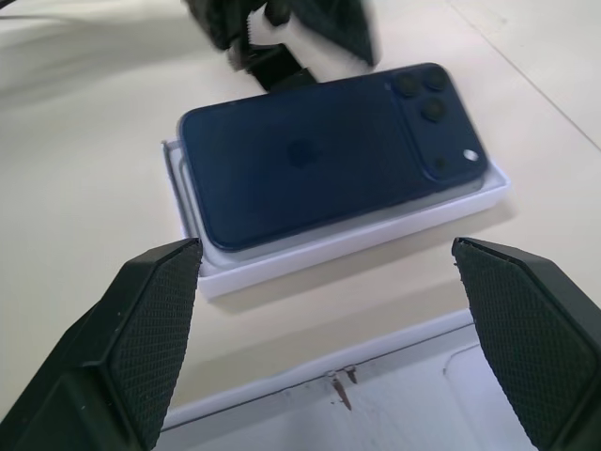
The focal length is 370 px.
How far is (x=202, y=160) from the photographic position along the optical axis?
0.590 ft

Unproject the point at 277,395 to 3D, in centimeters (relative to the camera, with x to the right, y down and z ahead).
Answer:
(-0.7, 7.0, 15.1)

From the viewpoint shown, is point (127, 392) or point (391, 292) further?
point (391, 292)

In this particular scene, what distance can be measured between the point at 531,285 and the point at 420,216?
0.396 ft

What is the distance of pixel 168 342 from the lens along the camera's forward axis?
0.075m

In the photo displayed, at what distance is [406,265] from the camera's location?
0.612 feet

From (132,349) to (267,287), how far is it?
4.68 inches

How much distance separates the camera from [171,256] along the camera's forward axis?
8.2 cm

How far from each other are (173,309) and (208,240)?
0.099 meters

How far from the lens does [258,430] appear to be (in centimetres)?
14.3

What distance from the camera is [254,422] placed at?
0.474ft

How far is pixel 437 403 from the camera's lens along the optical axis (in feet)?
0.496

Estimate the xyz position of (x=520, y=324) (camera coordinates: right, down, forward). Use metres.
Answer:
(0.045, 0.020, 0.073)

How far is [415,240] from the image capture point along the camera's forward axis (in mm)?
194

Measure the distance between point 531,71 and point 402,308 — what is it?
23.4 cm

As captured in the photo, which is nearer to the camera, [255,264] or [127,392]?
[127,392]

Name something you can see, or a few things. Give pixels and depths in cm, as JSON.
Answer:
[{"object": "white box", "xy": [357, 240], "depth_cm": 18.5}]
